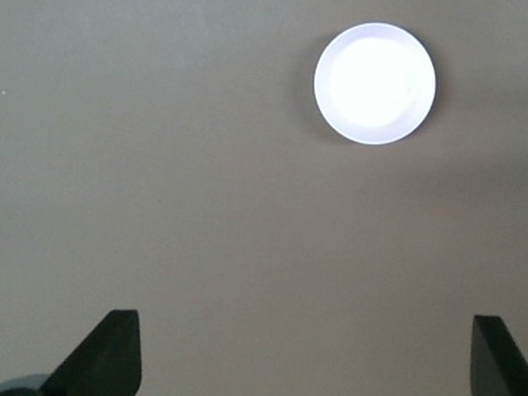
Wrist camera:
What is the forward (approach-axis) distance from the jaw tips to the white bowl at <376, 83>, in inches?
17.3 inches
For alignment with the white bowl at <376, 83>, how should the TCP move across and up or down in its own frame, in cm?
4.5 centimeters right and 7.7 centimeters up
